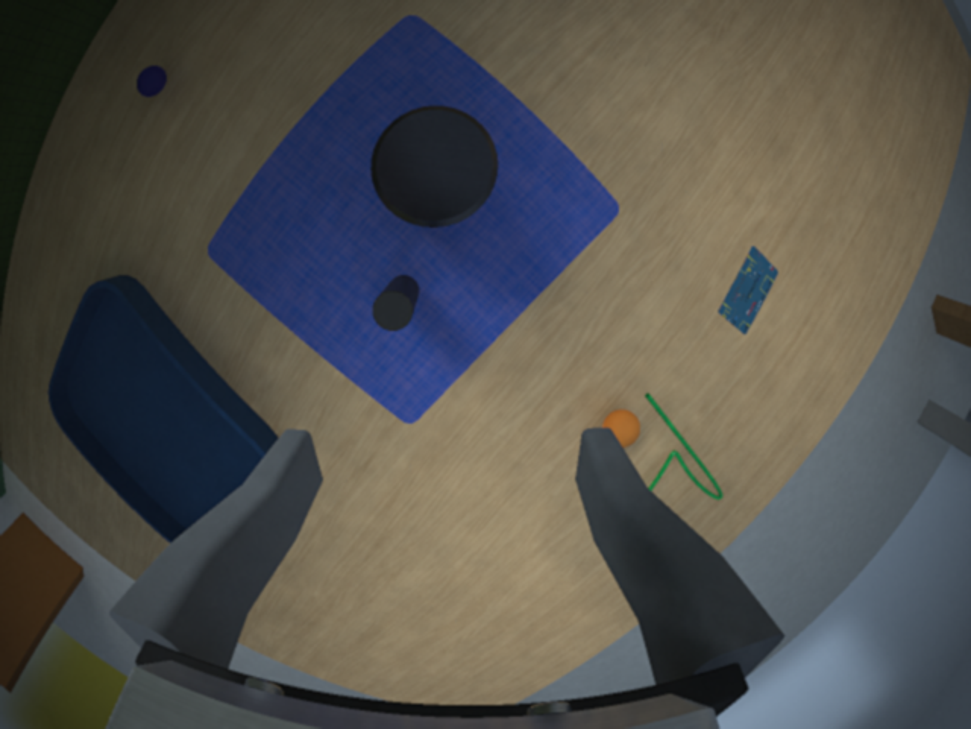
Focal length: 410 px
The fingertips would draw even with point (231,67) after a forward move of 25.7 centimetres.
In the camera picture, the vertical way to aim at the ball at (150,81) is up.
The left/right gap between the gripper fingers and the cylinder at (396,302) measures 4.4 centimetres left.
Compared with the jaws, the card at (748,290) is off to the right.
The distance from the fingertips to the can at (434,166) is 17.3 centimetres.
